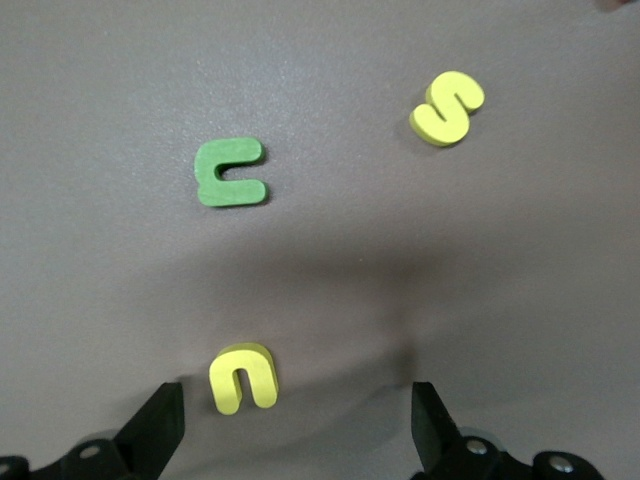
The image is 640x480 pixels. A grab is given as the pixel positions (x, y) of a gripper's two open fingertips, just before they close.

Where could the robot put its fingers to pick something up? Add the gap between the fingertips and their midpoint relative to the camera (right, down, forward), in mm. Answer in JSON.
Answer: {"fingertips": [[395, 80], [491, 141]], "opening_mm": 41, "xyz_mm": [44, -48, 139]}

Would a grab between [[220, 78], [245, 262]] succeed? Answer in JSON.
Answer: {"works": true}

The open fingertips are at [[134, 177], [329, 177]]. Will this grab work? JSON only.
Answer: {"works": true}

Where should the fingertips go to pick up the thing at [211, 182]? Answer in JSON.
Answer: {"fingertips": [[167, 177], [296, 167]]}

